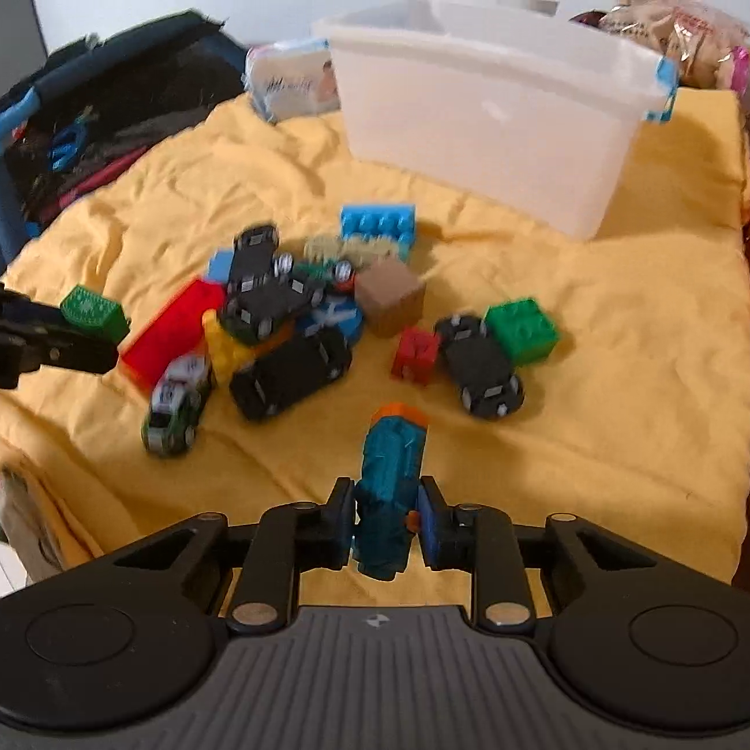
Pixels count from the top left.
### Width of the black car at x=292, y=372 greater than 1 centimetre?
Yes.

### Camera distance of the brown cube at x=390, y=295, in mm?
About 227 millimetres.

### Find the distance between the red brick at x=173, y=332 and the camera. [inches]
About 9 inches.

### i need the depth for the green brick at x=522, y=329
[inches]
About 9 inches.

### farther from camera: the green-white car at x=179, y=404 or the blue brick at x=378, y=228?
The blue brick.

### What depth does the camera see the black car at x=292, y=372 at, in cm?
About 21 centimetres.

